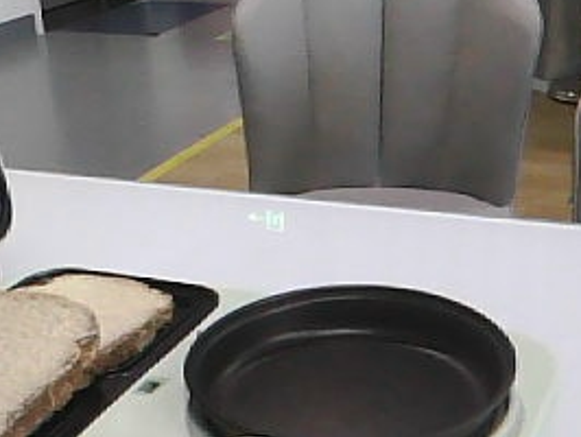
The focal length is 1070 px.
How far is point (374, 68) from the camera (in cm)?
179.3
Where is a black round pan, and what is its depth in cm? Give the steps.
Pixel: (372, 379)
Endpoints: (186, 381), (512, 381)
Size in pixels = 512 - 186 = 326 px
Actual size: about 15.7 cm
Depth = focal length * actual size / size in pixels = 1070 * 15.7 / 326 = 51.5 cm
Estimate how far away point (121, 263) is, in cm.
85.9
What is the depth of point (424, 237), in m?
0.878
